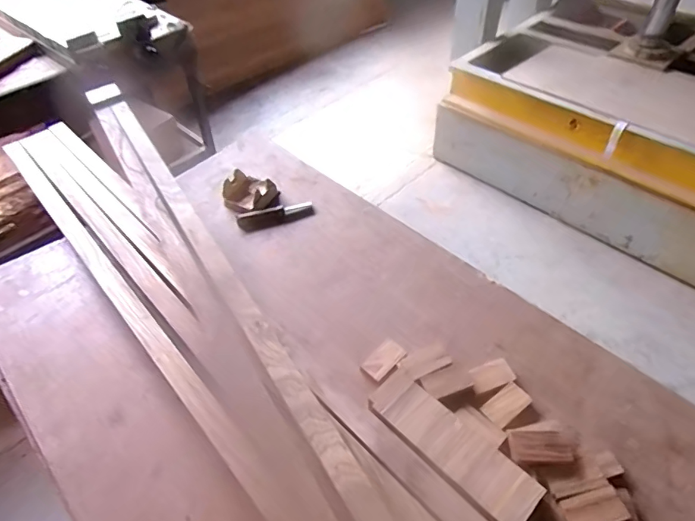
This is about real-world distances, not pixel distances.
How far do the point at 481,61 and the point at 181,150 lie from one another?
1.558m

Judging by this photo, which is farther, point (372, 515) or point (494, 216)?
point (494, 216)

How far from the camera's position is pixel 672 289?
5.994 ft

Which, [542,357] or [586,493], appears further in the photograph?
[542,357]

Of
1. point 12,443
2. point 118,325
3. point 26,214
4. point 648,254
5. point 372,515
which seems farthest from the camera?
point 26,214

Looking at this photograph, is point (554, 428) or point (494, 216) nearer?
point (554, 428)

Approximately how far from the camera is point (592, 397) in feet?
2.629

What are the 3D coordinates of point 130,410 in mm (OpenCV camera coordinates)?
(-380, 263, 810)

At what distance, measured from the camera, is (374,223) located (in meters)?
1.087

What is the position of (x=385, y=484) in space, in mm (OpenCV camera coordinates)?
(53, 318, 666)

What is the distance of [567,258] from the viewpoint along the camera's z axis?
73.81 inches

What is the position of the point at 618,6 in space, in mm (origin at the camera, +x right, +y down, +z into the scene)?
(1320, -1238, 2318)

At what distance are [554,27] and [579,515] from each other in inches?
87.49

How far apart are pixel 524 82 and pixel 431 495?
178.0 centimetres

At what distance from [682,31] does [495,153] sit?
3.020 feet

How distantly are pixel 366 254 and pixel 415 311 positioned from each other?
184 mm

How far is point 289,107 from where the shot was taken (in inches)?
107.28

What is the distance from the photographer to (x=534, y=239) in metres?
1.921

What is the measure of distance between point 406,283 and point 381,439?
0.343 metres

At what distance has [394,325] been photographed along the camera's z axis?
905mm

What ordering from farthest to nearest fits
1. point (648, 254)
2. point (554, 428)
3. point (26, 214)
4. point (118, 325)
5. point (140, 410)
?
point (26, 214) → point (648, 254) → point (118, 325) → point (140, 410) → point (554, 428)

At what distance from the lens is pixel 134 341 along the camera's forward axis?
890 mm

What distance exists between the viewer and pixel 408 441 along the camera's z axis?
72.8cm
